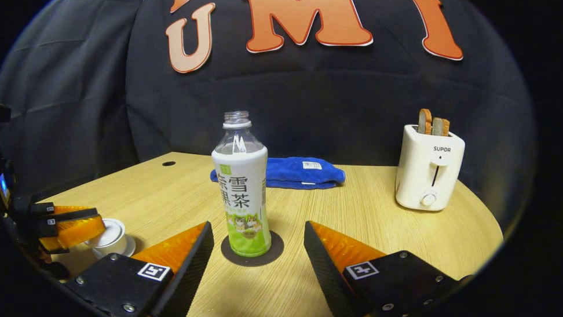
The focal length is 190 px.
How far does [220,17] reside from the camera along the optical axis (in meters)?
0.422

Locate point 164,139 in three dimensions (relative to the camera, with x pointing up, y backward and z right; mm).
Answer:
(85, -688, -508)

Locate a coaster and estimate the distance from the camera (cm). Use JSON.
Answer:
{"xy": [275, 250], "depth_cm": 22.4}

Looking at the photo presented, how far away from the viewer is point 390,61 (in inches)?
14.10

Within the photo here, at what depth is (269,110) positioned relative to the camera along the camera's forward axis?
1.665 ft

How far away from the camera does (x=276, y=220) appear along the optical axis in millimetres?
291

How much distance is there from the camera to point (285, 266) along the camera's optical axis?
196 millimetres

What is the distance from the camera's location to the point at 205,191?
15.22 inches

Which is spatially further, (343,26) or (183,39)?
(183,39)

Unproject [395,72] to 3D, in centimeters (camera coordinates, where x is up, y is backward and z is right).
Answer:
(24.1, -36.6, 31.0)

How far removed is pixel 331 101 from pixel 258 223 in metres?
0.388

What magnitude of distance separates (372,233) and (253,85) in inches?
19.47

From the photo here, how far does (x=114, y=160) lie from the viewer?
0.656 meters

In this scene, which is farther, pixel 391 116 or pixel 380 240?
pixel 391 116

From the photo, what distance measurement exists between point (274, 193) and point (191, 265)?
0.987 ft

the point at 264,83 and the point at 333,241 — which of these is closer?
the point at 333,241

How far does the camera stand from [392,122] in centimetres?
42.4

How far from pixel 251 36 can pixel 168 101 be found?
43.6cm

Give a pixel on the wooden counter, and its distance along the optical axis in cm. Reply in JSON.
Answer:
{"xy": [382, 233], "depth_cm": 23.5}
